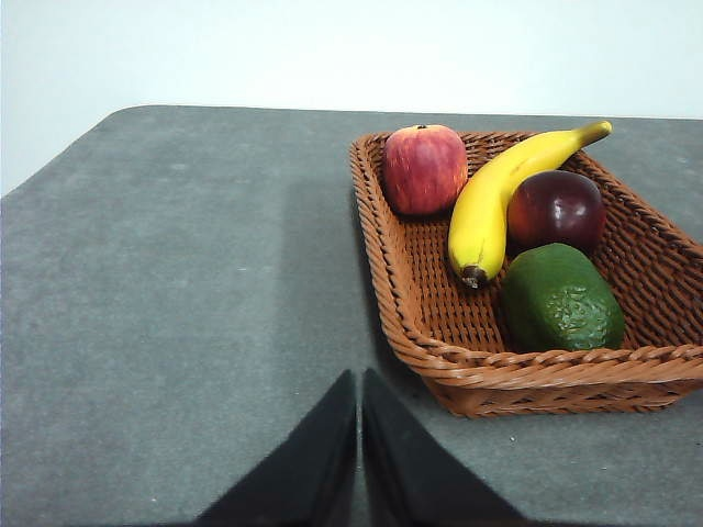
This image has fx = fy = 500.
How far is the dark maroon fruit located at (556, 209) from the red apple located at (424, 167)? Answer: 4 inches
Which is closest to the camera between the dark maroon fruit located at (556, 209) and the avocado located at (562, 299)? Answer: The avocado
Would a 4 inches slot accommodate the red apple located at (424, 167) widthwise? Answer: Yep
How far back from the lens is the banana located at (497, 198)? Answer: 14 inches
